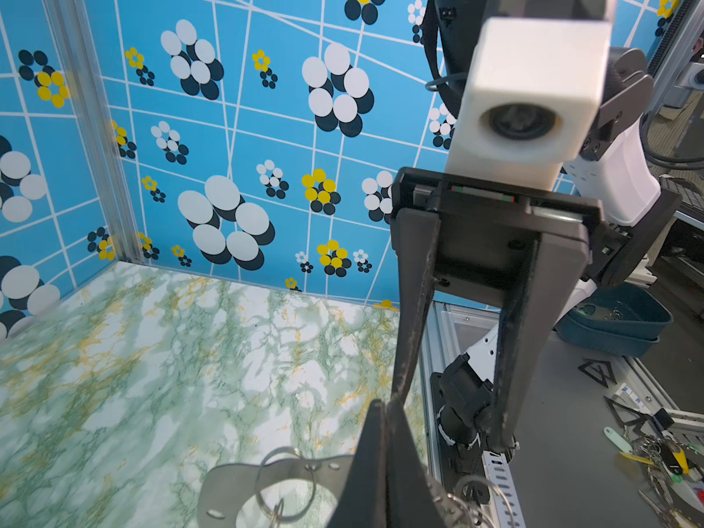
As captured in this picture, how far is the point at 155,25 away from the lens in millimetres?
534

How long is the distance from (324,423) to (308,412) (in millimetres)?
31

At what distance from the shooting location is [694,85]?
0.410 m

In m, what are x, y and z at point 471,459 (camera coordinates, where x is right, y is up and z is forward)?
(0.193, -0.290, 0.469)

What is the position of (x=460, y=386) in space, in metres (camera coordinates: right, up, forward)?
(0.169, -0.174, 0.446)

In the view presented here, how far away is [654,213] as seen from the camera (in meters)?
0.284

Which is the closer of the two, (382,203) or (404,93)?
(404,93)

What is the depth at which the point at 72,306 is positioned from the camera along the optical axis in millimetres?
626

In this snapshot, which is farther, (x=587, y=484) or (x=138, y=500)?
(x=587, y=484)

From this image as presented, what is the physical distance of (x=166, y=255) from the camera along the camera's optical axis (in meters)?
0.802

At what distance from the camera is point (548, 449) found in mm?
502

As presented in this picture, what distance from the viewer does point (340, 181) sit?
2.101 feet

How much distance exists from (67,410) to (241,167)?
0.459 m

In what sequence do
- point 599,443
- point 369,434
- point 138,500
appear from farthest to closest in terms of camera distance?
point 599,443 > point 138,500 > point 369,434

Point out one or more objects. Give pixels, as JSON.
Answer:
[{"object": "dark blue bin", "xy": [615, 320]}]

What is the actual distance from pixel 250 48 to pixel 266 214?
31.0 cm

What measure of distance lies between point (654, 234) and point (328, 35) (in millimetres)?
554

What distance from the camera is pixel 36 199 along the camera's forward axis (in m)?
0.575
